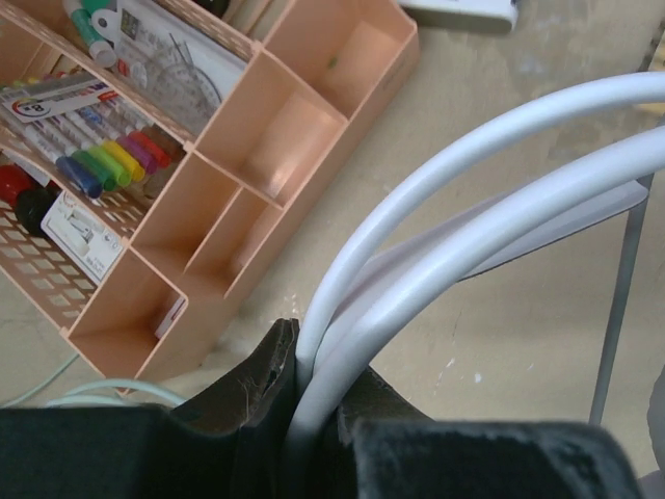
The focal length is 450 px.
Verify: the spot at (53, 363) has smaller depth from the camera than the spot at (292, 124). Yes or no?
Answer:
no
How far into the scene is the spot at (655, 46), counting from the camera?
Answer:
~30.9 centimetres
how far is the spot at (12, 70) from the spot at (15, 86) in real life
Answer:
~8.1 centimetres
